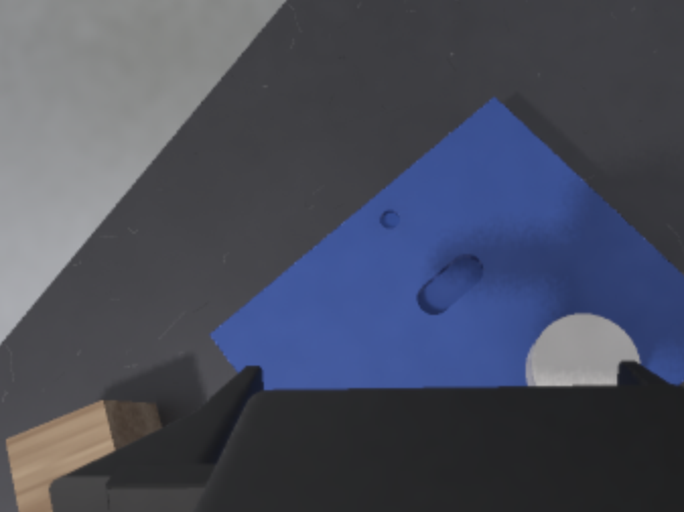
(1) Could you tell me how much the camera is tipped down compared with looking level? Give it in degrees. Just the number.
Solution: 70
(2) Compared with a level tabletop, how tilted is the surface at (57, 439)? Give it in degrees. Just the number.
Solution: 0
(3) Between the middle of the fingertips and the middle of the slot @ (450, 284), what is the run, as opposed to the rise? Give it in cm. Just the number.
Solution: 4
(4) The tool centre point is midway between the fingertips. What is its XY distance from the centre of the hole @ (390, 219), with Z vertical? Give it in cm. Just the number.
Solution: 7
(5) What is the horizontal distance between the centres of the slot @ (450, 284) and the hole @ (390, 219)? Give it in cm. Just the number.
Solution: 4
